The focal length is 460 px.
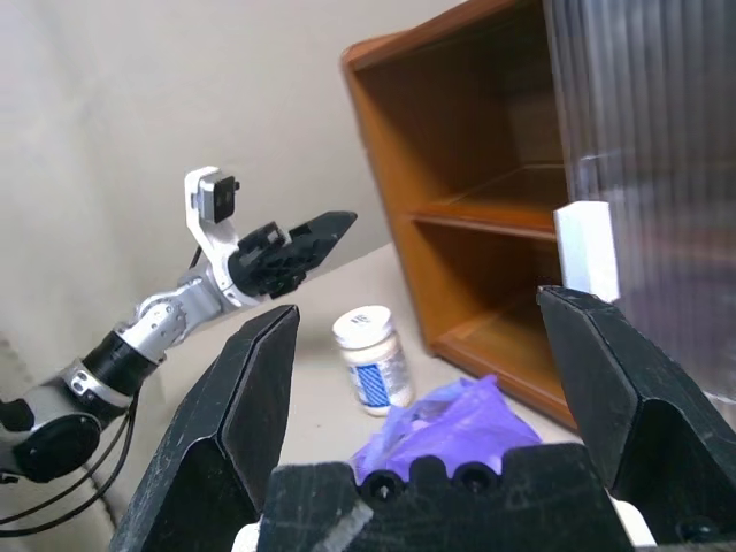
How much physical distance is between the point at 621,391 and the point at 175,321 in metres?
0.341

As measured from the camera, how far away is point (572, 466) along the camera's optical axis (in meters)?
0.056

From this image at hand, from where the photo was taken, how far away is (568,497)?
0.054m

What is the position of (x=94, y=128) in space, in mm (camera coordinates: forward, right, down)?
(621, -375, -205)

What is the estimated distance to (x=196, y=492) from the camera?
61 millimetres

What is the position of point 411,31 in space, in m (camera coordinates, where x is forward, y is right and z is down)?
(0.240, 0.025, -0.130)

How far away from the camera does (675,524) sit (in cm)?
6.1

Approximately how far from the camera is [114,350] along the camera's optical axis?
1.109ft

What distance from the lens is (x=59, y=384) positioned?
0.327 metres

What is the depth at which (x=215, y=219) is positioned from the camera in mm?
347

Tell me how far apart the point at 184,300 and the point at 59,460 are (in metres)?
0.137

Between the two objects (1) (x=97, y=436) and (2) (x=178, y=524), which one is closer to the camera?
(2) (x=178, y=524)

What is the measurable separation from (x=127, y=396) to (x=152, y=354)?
0.037m

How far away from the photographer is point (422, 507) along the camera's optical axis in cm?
5.6

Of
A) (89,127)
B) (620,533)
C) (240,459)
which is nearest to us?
(620,533)

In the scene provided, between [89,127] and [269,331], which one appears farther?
[89,127]

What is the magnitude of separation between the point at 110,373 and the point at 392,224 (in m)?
0.238

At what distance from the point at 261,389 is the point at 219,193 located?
0.961ft

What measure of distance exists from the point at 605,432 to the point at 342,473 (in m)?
0.045

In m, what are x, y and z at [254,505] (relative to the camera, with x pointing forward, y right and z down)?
(0.071, -0.017, 0.036)

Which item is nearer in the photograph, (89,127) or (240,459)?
(240,459)

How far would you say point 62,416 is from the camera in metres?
0.308

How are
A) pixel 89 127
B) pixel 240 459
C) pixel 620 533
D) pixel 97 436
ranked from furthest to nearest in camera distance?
pixel 89 127 > pixel 97 436 > pixel 240 459 > pixel 620 533
